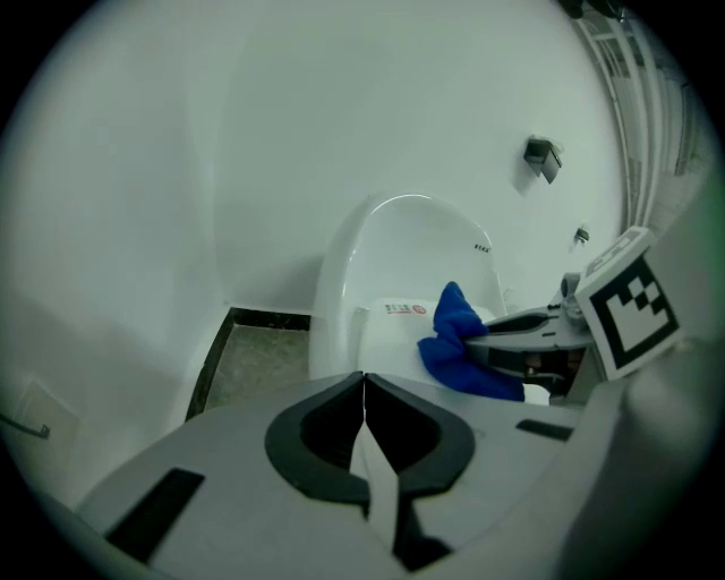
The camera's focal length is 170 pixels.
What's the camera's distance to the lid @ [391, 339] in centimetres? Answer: 20.0 centimeters
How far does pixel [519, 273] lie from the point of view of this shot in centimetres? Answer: 85.2 centimeters
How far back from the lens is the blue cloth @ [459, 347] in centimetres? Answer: 14.7 centimeters
